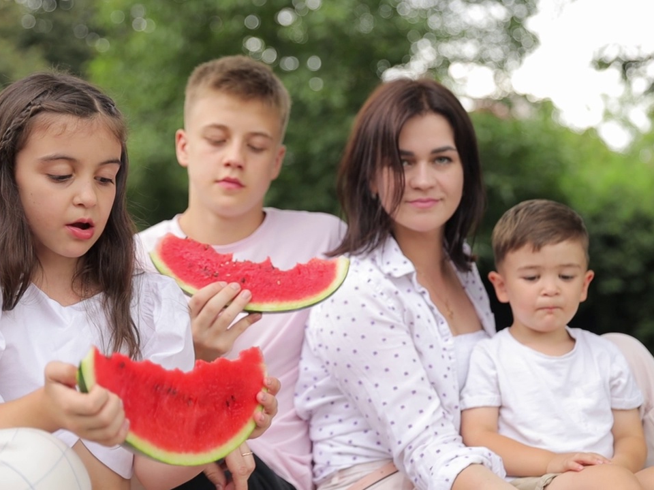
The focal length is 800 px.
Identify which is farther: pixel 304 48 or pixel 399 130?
pixel 304 48

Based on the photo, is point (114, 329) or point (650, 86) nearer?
point (114, 329)

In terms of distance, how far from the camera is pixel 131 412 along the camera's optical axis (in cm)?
200

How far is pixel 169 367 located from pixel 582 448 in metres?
1.56

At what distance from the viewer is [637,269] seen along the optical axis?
9.34 m

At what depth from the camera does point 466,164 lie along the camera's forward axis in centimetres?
363

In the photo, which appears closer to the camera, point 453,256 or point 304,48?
point 453,256

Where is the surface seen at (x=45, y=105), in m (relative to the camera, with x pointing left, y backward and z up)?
(0.87, -2.47, 0.43)

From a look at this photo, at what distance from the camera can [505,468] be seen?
2.97 m

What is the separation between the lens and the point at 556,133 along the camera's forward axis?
9.21m

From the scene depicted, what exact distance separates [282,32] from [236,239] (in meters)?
4.46

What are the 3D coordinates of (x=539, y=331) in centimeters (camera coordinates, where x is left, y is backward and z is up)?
(-86, -326, -35)

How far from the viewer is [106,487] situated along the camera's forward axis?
2.42 m

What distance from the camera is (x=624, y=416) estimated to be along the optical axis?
124 inches

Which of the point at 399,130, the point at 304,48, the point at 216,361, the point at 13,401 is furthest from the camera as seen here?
the point at 304,48

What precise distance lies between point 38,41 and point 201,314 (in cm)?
1747

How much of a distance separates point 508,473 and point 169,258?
151 centimetres

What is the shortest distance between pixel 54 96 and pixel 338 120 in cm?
534

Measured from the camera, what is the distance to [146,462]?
8.10 ft

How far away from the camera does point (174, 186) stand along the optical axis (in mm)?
8698

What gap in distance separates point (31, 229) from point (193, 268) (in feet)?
2.15

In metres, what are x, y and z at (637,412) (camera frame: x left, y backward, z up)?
(-1.24, -3.23, -0.67)

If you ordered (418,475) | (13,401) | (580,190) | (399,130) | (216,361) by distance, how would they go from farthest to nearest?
(580,190)
(399,130)
(418,475)
(216,361)
(13,401)
